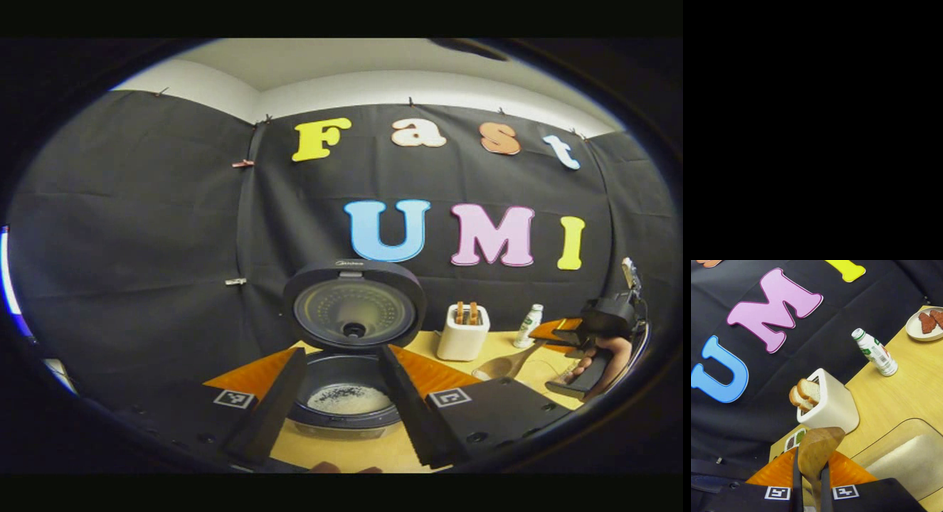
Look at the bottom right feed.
What distance separates the plate @ <917, 331> from the camera?
45.6 cm
Let me know the depth of the wooden spoon @ <818, 446>.
9.5 cm
Tell me how far into the scene the white toaster @ <832, 404> sits, measured from the camera.
38.4 cm
I'm trying to figure out if pixel <716, 408> or pixel <794, 400> is closer to the camera. Which?
pixel <794, 400>
Please report the distance between the lens and the small bottle @ <876, 351>.
41.5 cm
In this picture, how far from the camera is pixel <806, 470>?
9.3 cm
what depth is pixel <728, 414> at
68.7 cm
Which object lies further away from the lens, pixel <710, 334> or pixel <817, 399>?
pixel <710, 334>
